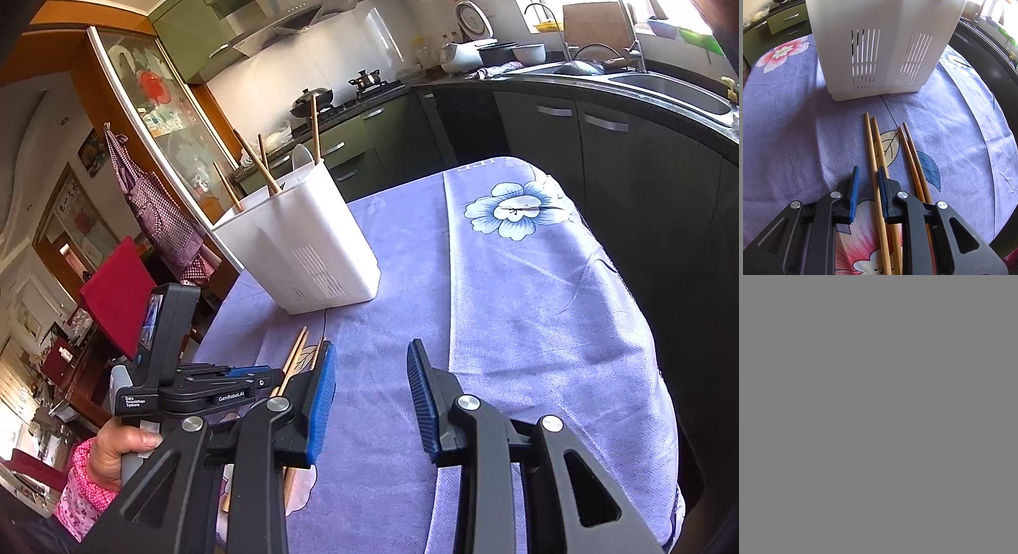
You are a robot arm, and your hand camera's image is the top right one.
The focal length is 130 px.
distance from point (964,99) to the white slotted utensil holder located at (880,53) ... 18.2 cm
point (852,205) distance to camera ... 7.1 cm
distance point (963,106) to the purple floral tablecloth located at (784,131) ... 27.7 cm
